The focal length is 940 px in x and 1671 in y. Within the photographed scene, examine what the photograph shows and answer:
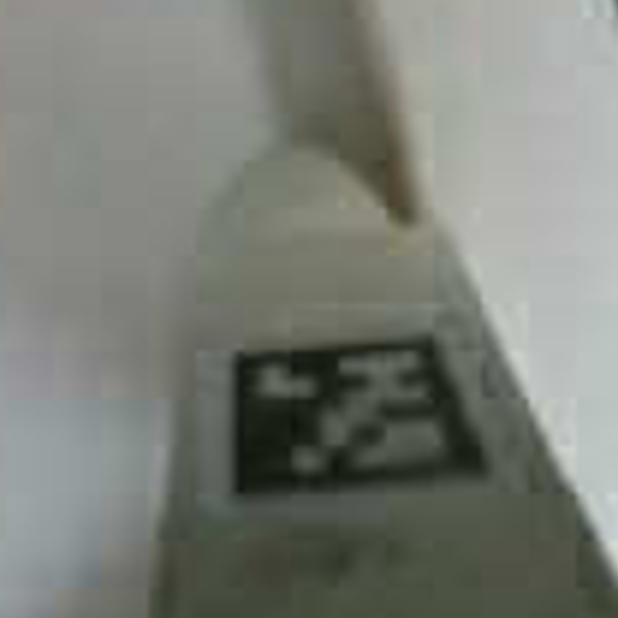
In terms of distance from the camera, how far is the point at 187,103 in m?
0.14

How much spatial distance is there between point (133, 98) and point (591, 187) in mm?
65

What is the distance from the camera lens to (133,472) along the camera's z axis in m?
0.14

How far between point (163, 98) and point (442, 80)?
0.04m

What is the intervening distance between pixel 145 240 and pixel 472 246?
5.0 cm

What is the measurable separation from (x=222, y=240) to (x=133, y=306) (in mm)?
16

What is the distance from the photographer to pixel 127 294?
14.1 cm

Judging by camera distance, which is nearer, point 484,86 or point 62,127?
point 484,86

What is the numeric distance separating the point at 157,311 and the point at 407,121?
0.149ft

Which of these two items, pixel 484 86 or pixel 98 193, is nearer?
pixel 484 86

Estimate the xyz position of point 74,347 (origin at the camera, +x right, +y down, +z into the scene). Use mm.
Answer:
(-35, 3, 141)

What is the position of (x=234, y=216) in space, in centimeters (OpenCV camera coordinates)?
(-1.1, -0.7, 13.5)

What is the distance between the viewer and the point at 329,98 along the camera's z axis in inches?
5.49

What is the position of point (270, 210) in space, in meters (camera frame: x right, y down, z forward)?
(-0.005, -0.008, 0.131)

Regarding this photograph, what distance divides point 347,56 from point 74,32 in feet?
0.13

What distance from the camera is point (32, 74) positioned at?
135 millimetres

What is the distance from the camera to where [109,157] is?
0.453 ft

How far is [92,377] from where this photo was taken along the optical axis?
142 millimetres

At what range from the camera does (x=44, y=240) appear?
13.9cm

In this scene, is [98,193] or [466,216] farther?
[98,193]

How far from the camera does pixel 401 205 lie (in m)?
0.14
